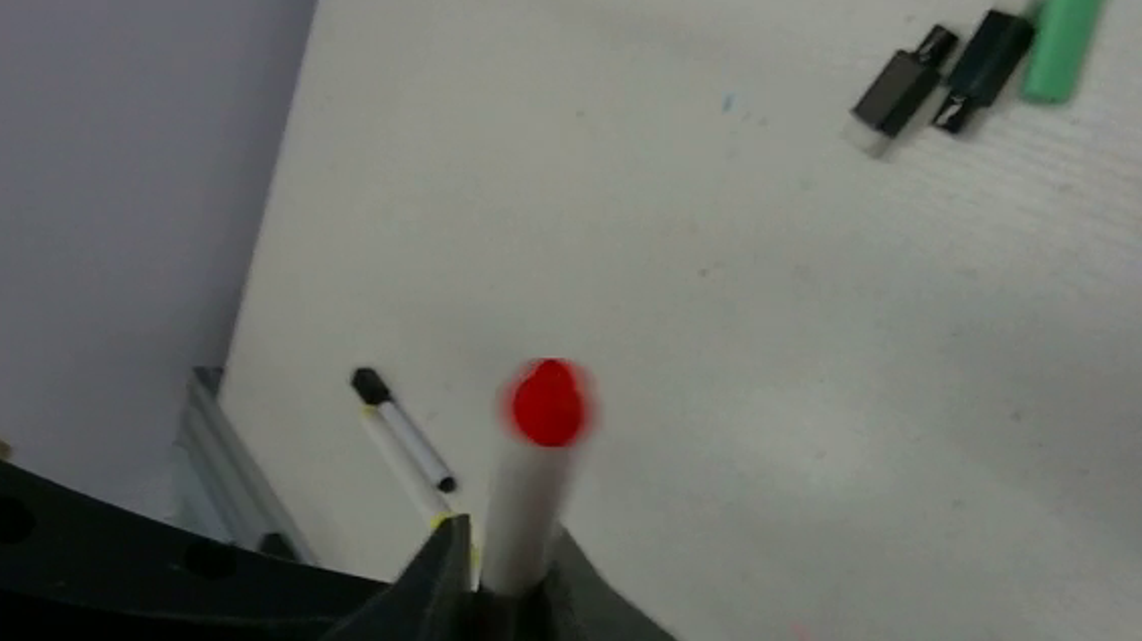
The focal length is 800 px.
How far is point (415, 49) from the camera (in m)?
0.453
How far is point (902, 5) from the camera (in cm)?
24.9
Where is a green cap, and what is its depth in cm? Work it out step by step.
Pixel: (1068, 17)
Edges: (1037, 33), (1085, 48)
Apparent span = √((1085 - 1037)² + (48 - 33)²) = 50 px
Actual span ≈ 1.3 cm
Depth = focal length · actual span / apparent span = 800 · 1.3 / 50 = 20.8 cm
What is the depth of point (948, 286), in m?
0.238
